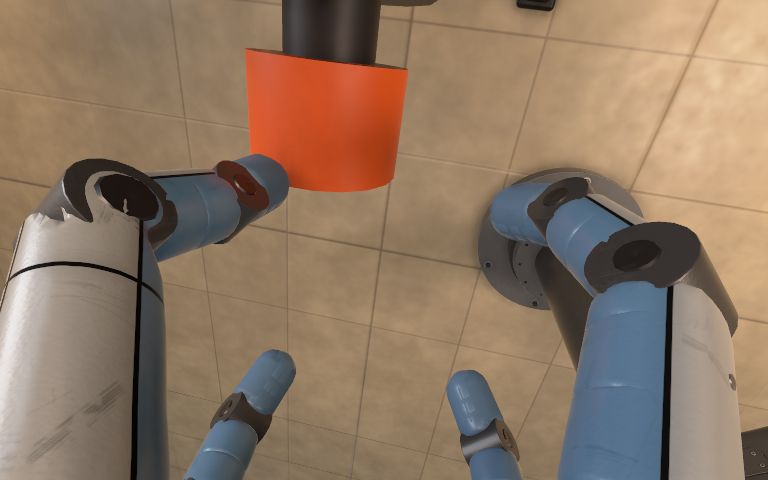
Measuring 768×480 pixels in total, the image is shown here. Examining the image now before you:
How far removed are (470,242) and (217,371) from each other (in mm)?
1353

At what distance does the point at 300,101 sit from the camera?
11.8cm

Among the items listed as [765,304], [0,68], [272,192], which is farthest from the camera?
[0,68]

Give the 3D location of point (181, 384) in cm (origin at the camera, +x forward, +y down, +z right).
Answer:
(181.2, 72.8, -102.1)

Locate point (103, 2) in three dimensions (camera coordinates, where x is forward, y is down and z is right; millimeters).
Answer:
(1067, -705, -832)

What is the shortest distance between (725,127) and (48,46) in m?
2.01

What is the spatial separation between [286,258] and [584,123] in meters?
1.07

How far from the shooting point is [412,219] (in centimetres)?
120.4

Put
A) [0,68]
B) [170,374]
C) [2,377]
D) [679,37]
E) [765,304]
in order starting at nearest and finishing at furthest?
1. [2,377]
2. [679,37]
3. [765,304]
4. [0,68]
5. [170,374]

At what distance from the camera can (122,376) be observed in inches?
1.74

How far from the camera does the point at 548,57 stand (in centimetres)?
93.9

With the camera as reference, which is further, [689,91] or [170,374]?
[170,374]

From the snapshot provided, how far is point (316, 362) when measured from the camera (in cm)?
158.0

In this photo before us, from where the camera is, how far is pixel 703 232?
1.06m

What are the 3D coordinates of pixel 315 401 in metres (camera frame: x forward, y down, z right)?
(1.695, 0.762, -0.323)

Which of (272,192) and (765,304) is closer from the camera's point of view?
(272,192)

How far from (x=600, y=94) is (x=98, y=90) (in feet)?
5.07

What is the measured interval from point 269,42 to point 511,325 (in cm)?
122.6

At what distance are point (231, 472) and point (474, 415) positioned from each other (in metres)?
0.09

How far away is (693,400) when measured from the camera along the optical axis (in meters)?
0.04

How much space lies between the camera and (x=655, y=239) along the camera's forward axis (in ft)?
0.20

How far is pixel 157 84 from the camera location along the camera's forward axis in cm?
114.9
